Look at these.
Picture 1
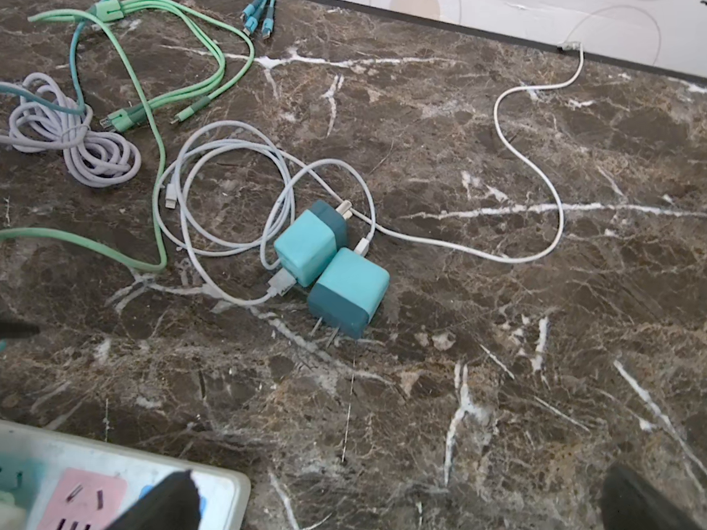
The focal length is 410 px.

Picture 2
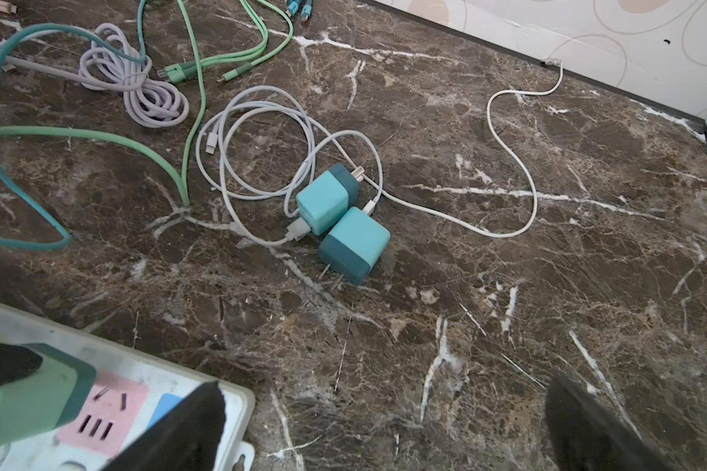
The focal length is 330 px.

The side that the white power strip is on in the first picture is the left.
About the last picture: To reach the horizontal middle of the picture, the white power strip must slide right.
